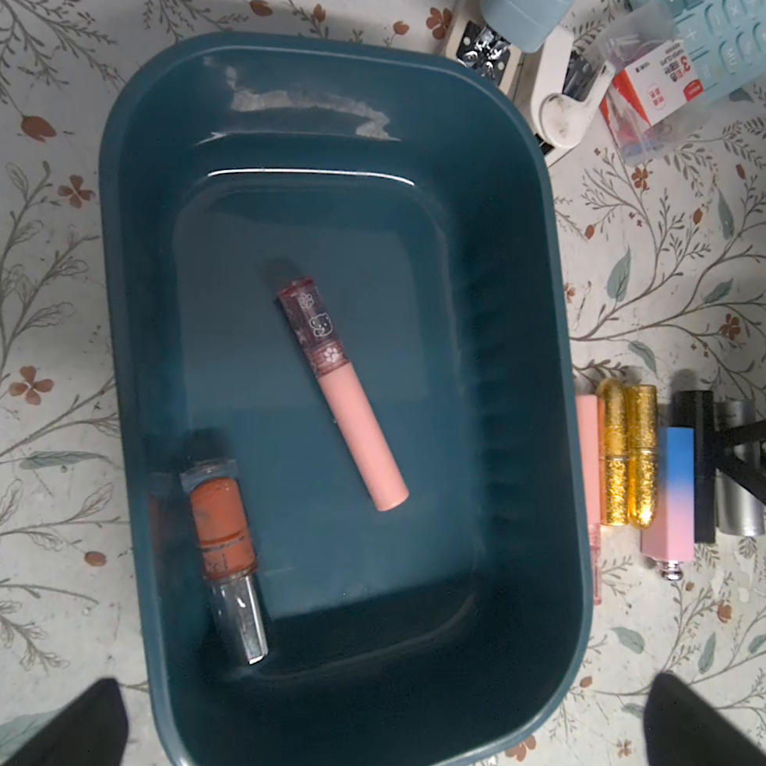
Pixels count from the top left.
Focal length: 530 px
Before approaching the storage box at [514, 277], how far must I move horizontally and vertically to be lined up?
Right by 60 mm, up by 30 mm.
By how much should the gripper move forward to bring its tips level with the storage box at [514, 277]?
171 mm.
